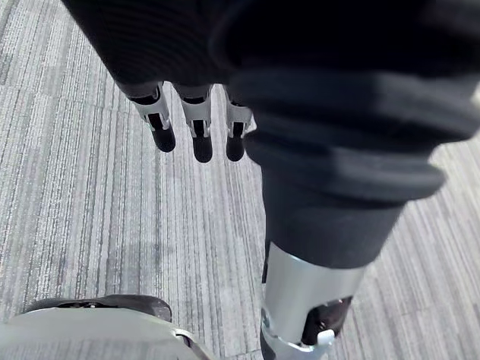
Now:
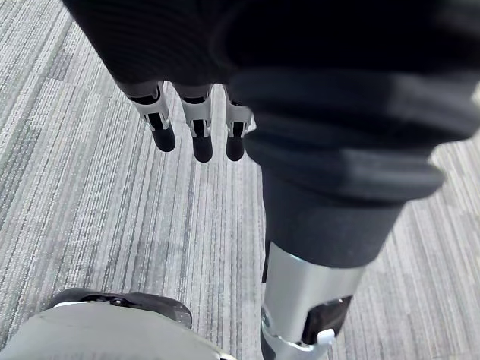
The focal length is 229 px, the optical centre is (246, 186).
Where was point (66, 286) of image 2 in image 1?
[37, 298]
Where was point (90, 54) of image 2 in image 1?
[32, 52]
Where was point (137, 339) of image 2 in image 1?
[100, 341]
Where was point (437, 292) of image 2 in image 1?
[403, 255]
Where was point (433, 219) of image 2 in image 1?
hidden
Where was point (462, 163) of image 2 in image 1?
hidden
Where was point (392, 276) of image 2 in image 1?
hidden
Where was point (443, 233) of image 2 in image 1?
hidden
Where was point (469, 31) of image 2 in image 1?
on the gripper
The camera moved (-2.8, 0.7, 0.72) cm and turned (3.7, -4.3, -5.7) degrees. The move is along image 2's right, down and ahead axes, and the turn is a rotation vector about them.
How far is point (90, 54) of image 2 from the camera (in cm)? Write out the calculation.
Match in image 1: (32, 52)
Lens distortion: small
Corrected for the turn = (32, 52) rotated by (-3.7, 4.3, 5.7) degrees = (81, 61)
Shift in x = 81 - 90 = -9 px, too small to triangulate
Depth: about 45.1 cm
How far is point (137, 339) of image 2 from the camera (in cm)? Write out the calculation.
Match in image 1: (100, 341)
Lens distortion: small
Corrected for the turn = (100, 341) rotated by (-3.7, 4.3, 5.7) degrees = (102, 341)
Shift in x = 102 - 137 = -35 px
Pixels from centre = 102 - 246 = -144 px
Depth = (focal length * move right - pixels from centre * move ahead) / shift = (229 * (-2.8) - (-144) * 0.72) / (-35) = (-641.2 - (-103.68)) / (-35) = -537.52 / (-35) = 15.4 cm
